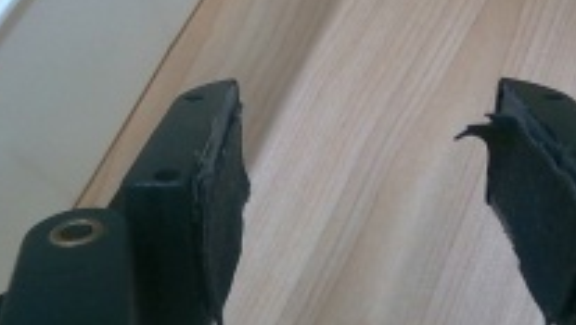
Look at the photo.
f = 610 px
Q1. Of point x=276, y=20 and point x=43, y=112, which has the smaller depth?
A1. Point x=43, y=112

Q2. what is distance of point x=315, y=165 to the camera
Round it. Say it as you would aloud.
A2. Seven inches

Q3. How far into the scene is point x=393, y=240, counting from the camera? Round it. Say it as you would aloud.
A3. Seven inches

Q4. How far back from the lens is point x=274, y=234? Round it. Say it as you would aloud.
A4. Seven inches

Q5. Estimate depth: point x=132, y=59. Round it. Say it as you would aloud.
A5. Seven inches

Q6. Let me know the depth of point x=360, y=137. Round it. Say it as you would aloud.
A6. Seven inches

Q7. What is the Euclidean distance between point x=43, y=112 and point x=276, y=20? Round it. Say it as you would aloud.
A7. Three inches

